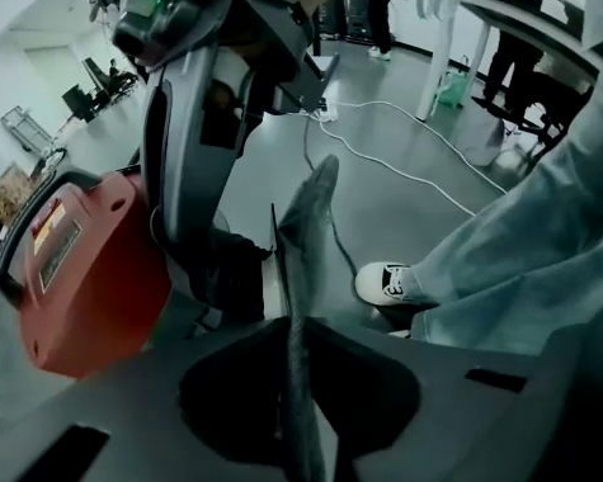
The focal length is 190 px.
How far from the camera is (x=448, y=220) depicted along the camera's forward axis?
0.601 meters

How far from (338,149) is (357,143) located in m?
0.101

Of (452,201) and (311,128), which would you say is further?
(311,128)

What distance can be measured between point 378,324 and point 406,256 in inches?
8.70

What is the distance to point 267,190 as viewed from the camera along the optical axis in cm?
68.8

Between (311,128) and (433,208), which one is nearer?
(433,208)

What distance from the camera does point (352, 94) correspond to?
40.15 inches

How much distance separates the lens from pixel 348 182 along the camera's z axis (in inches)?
27.16

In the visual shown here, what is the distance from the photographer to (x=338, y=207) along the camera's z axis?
0.642 m

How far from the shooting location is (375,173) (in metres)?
0.707

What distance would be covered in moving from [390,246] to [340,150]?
46.9 centimetres

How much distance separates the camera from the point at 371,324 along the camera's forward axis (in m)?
0.488

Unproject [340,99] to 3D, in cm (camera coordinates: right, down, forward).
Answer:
(25.4, -86.2, 98.6)

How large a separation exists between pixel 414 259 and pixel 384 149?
1.701 feet

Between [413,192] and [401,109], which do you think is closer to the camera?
[413,192]

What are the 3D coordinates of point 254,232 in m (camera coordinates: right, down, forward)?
(-0.155, -0.026, 0.616)

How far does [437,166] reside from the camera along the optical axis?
715 millimetres
